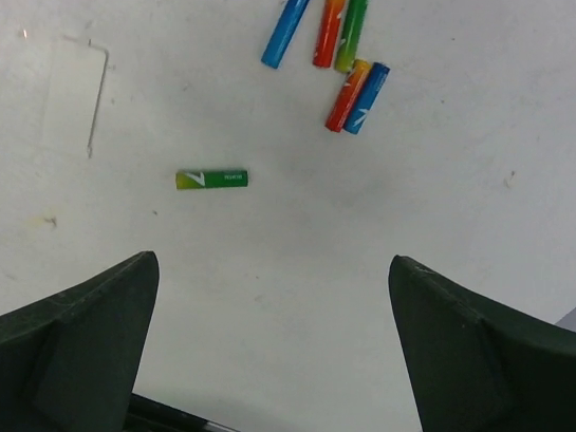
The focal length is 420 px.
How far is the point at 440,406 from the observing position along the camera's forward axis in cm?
10.3

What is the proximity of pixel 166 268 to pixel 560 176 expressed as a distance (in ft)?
0.984

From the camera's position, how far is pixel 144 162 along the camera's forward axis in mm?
241

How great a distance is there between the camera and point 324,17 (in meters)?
0.219

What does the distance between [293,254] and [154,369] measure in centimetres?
14.5

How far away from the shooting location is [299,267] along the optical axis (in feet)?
1.001

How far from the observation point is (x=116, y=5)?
0.656ft

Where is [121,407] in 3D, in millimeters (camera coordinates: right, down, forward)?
(-46, 53, 114)

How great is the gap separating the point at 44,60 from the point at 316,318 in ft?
0.827

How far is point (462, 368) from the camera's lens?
91 millimetres

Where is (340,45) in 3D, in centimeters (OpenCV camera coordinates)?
(2.9, -9.3, 22.7)

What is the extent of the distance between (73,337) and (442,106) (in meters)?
0.250

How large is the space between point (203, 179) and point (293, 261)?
0.307 feet

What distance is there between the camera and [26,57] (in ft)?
0.663

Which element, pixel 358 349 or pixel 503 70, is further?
pixel 358 349

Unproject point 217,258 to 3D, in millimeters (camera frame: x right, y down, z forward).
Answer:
(-49, 29, 286)

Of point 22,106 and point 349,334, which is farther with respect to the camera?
point 349,334

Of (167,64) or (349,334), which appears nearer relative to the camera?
(167,64)

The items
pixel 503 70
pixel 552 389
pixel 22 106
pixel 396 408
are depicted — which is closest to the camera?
pixel 552 389

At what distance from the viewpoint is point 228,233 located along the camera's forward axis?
0.912ft

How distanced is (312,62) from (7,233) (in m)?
0.206

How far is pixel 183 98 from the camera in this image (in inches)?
9.01

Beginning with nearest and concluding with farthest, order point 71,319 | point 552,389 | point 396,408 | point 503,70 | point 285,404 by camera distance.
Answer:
point 552,389 → point 71,319 → point 503,70 → point 285,404 → point 396,408
